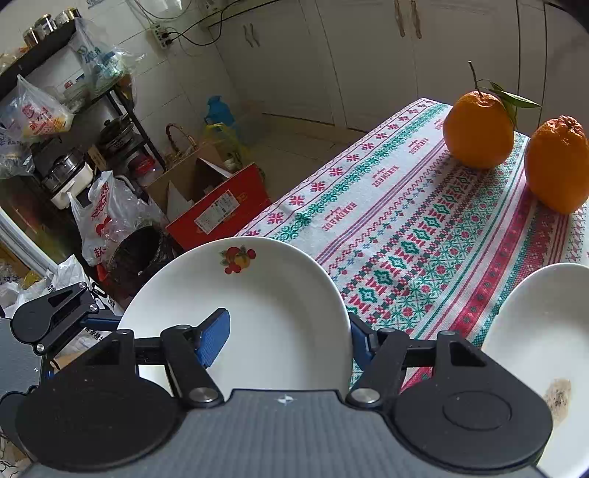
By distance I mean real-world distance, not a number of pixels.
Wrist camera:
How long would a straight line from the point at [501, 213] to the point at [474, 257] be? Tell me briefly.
Somewhere around 0.064 m.
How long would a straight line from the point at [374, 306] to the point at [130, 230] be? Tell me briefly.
Somewhere around 1.025 m.
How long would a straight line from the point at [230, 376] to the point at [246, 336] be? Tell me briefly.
Somewhere around 0.027 m.
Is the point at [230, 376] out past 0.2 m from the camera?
No
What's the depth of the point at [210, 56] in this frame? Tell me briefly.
About 1.305 m from the camera.
